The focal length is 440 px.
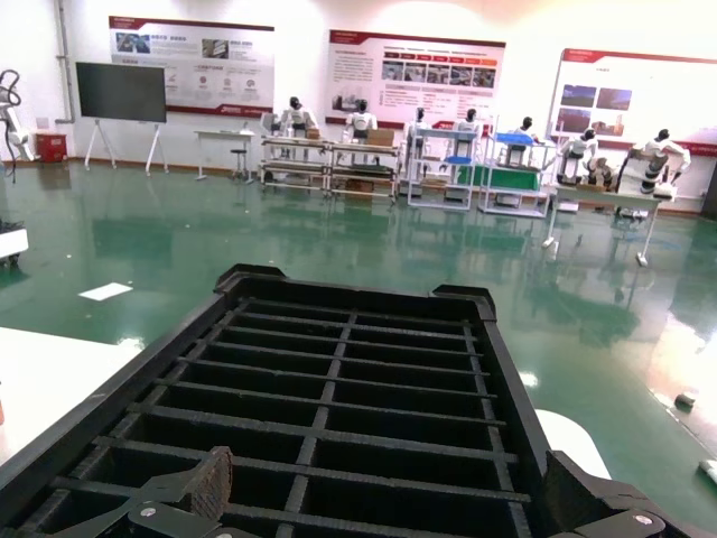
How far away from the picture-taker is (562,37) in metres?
6.147

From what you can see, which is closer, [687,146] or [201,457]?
[201,457]

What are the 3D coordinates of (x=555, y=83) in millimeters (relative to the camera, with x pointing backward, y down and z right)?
(-6299, -2726, 2810)

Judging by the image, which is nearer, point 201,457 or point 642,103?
point 201,457

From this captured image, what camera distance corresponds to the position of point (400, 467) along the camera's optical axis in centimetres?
32.4

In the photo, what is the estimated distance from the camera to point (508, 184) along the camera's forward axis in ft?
20.284

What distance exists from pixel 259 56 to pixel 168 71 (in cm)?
144.2

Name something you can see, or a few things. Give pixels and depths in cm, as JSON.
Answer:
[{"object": "container", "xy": [392, 493], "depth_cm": 28.8}]

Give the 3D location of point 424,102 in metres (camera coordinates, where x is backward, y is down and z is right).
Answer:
(-6.527, -2.524, 0.941)

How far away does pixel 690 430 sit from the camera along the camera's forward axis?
1806mm

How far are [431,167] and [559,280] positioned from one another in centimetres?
323.3

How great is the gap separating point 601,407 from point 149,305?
242.4cm

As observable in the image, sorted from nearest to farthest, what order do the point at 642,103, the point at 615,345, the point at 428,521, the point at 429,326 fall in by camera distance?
the point at 428,521, the point at 429,326, the point at 615,345, the point at 642,103

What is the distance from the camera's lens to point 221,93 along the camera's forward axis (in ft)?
22.093

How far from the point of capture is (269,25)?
6459 mm

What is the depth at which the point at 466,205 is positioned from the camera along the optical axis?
6.502m

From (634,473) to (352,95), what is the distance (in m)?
6.186

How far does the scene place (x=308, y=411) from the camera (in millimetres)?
366
